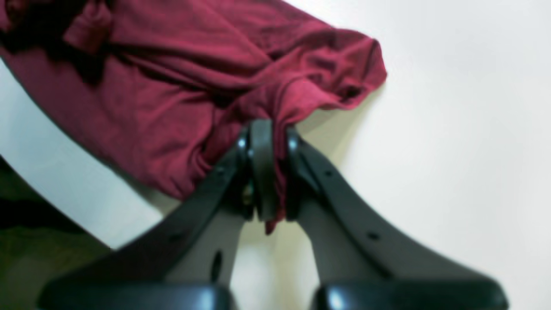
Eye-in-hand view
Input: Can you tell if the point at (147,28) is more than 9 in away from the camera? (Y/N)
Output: N
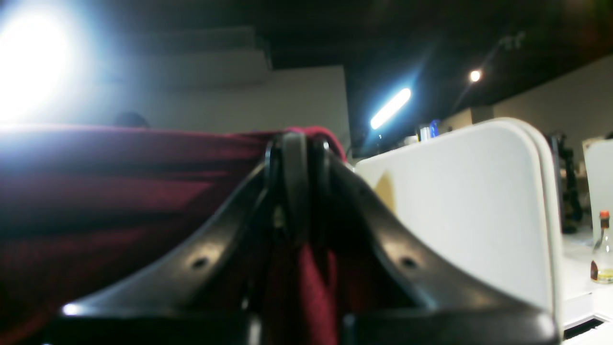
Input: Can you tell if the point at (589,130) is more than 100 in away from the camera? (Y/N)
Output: Y
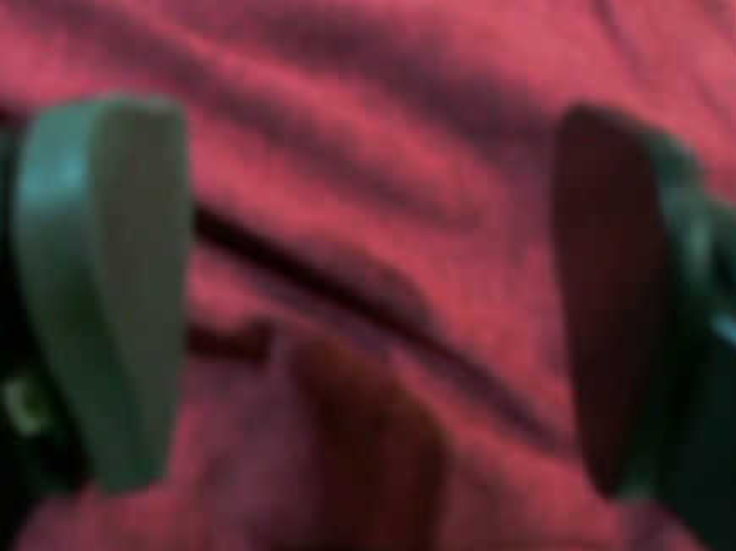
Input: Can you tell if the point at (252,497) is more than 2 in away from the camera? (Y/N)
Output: Y
